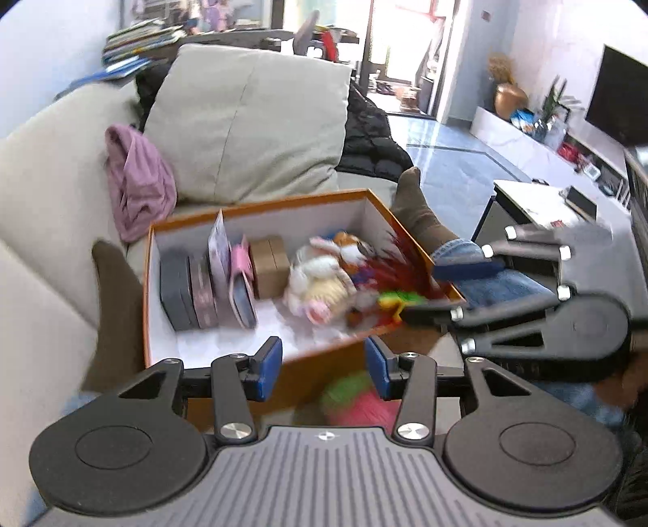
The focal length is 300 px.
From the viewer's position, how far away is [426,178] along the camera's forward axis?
1628 mm

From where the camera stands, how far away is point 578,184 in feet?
4.686

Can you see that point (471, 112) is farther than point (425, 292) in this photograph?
Yes

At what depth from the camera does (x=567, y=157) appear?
1.559 meters

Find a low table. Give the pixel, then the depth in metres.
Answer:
(539,203), 0.704 metres

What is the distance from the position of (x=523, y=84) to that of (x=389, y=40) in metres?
1.604

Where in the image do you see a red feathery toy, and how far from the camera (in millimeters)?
(395, 266), 343 millimeters

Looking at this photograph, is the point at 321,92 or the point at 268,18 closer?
the point at 321,92

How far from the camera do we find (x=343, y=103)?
23.00 inches

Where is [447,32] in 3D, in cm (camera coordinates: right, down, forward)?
(109.3, -219.2, 193.3)

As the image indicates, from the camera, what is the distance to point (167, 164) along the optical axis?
0.459 metres

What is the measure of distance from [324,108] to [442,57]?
2.517 metres

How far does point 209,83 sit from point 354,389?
590mm

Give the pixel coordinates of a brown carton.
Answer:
(269, 266)

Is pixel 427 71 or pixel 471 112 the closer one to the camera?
pixel 471 112

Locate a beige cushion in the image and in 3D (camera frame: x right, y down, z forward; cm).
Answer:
(251, 122), at (-13.9, -27.8, 49.5)

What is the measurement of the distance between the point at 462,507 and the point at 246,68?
68.3 cm

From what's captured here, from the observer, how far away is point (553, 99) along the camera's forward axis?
59.24 inches

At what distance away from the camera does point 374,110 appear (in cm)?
68.7

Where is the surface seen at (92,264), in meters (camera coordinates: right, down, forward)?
(-0.352, -0.013, 0.354)

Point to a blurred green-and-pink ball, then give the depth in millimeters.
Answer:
[357,401], 250 millimeters

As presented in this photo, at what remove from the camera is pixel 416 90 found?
262.2 centimetres

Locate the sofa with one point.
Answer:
(45, 195)
